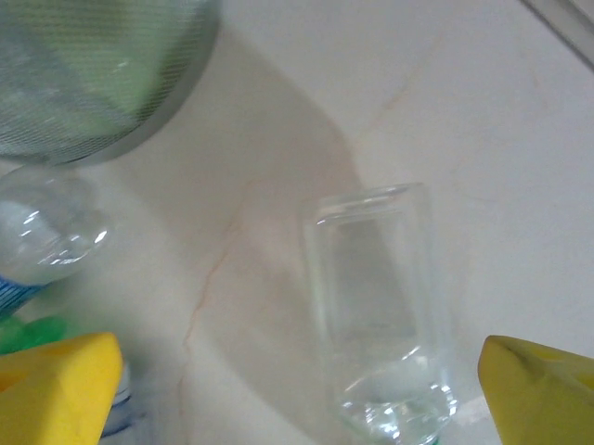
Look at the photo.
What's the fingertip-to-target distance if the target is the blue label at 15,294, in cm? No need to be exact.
Around 18cm to the blue label at 15,294.
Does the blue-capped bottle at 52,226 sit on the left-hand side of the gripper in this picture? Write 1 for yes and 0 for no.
1
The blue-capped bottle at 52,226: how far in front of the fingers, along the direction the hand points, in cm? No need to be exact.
Approx. 10cm.
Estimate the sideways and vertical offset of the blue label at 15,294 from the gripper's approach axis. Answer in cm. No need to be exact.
It's 15cm to the left and 5cm down.
